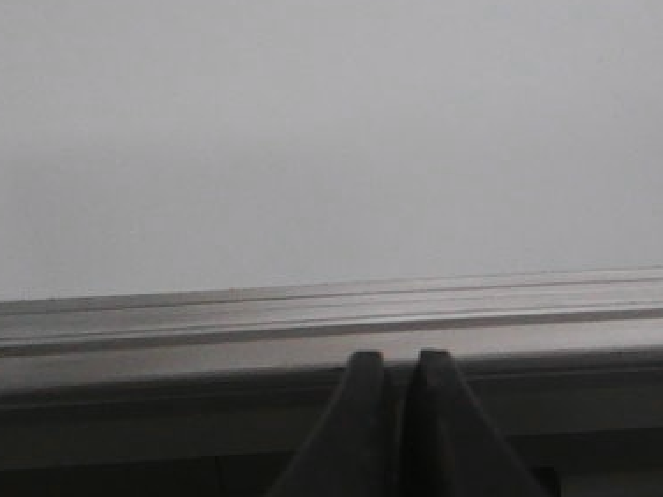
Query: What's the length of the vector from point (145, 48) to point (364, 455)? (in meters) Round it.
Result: About 0.13 m.
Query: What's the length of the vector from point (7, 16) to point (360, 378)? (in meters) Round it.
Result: About 0.14 m.
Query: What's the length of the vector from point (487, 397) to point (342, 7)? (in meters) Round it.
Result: About 0.09 m.
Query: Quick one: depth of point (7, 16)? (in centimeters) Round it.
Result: Its depth is about 20 cm.
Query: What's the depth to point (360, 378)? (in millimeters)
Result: 104 mm from the camera.
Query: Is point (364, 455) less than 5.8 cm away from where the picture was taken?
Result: no
